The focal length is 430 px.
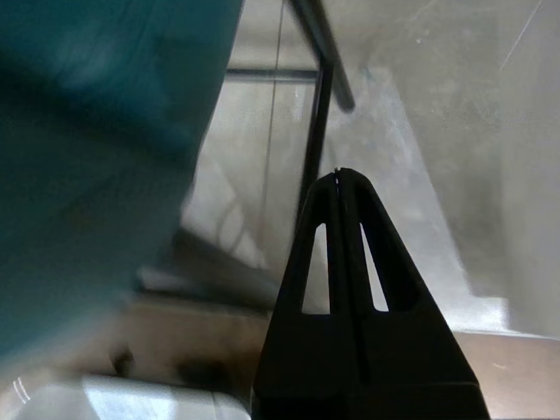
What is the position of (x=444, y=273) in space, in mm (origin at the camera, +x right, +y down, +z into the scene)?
(254, 97, 647)

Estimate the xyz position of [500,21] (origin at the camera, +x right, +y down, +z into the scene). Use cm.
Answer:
(37.9, -32.4, 70.4)

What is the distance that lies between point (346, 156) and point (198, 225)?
28.1 cm

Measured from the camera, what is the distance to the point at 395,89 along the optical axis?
2.380 ft

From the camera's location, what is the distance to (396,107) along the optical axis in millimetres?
718

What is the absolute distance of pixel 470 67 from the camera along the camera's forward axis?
2.301ft

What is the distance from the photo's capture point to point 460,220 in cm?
65.7

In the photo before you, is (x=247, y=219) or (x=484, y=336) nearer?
(x=484, y=336)

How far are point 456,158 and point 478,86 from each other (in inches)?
5.20

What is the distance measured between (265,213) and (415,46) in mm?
394

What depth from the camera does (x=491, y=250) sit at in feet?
2.088

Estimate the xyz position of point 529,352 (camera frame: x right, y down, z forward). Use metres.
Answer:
(0.361, 0.206, 0.600)

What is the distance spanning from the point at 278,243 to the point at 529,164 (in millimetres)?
390

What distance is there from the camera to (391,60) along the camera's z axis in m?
0.738

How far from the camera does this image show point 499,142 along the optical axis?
26.22 inches

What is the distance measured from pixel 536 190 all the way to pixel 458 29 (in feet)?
1.247

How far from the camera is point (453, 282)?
641 mm

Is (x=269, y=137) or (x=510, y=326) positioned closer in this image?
(x=510, y=326)

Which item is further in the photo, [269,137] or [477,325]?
[269,137]

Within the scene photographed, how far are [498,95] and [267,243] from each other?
45.6cm

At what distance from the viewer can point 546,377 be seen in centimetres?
58.9
